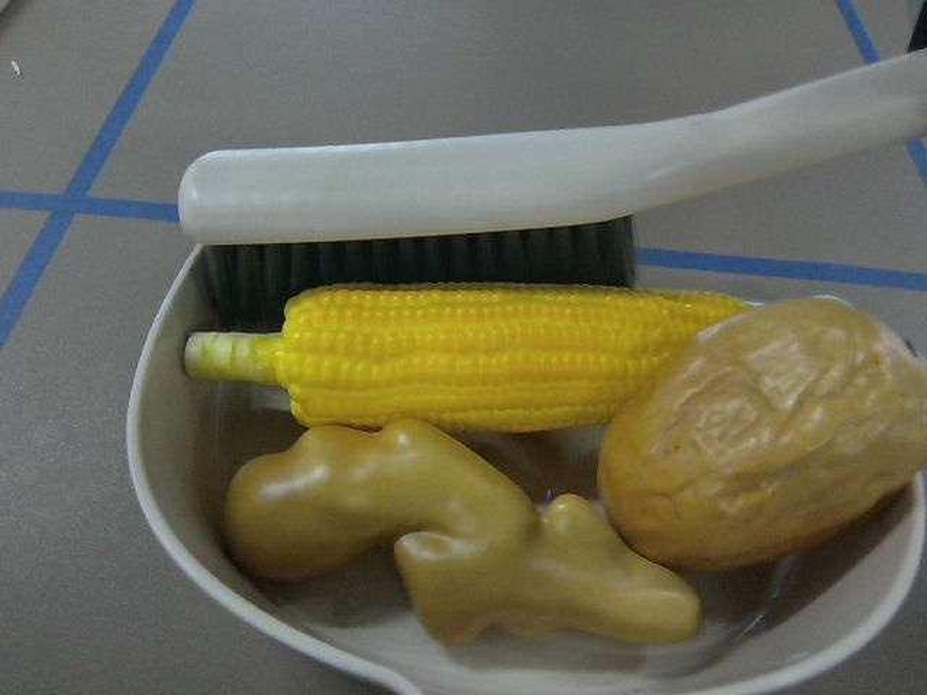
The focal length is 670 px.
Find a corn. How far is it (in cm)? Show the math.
Pixel: (503, 358)
Opposite edges: (465, 284), (465, 430)
Apparent size = 430 - 284 = 146 px
Physical size ≈ 4.4 cm
Depth = focal length · physical size / apparent size = 670 · 4.4 / 146 = 20.2 cm
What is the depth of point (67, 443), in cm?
22.7
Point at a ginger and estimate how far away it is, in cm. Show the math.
Pixel: (484, 561)
Opposite edges: (244, 466), (697, 624)
Apparent size = √((697 - 244)² + (624 - 466)²) = 480 px
Physical size ≈ 12.9 cm
Depth = focal length · physical size / apparent size = 670 · 12.9 / 480 = 18.0 cm
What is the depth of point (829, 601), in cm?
18.2
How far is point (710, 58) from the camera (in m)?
0.38
